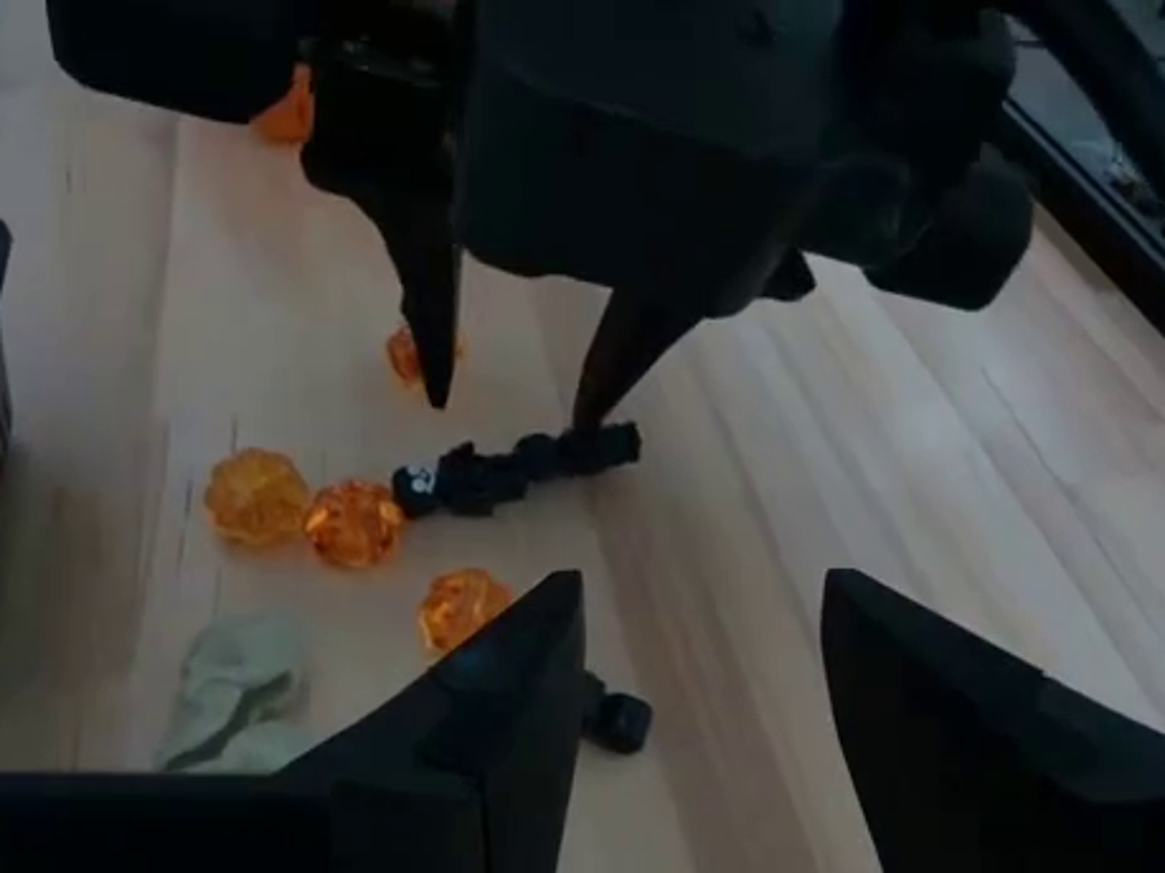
Width-wise, the orange ball seen at column 356, row 518 comes in at one inch.
From where the picture was taken, the orange ball seen at column 356, row 518 is about eight inches away.
